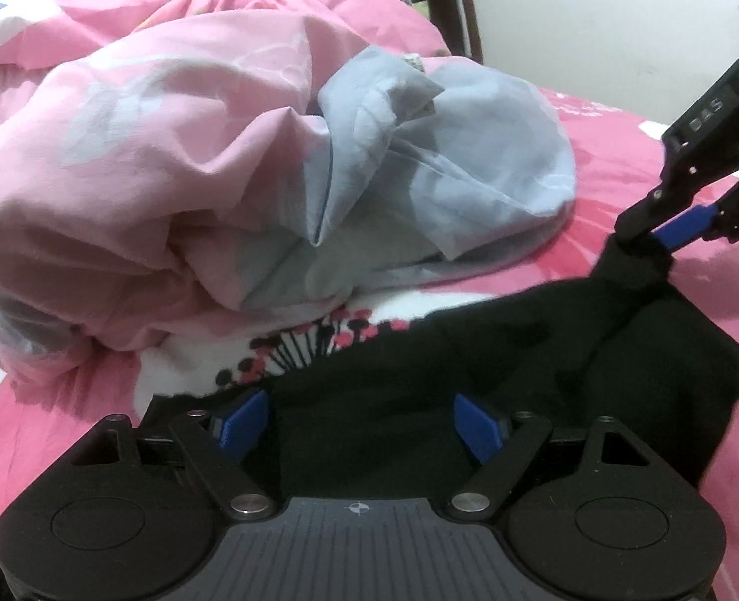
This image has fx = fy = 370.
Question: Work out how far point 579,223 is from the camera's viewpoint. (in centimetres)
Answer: The camera is 23.0 centimetres from point 579,223.

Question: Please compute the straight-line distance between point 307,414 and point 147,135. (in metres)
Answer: 0.127 metres

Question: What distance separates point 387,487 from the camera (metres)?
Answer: Roughly 0.128 metres.

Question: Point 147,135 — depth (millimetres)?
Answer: Depth: 95 millimetres.

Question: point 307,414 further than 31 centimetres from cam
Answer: no

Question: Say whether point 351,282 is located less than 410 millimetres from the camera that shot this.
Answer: yes

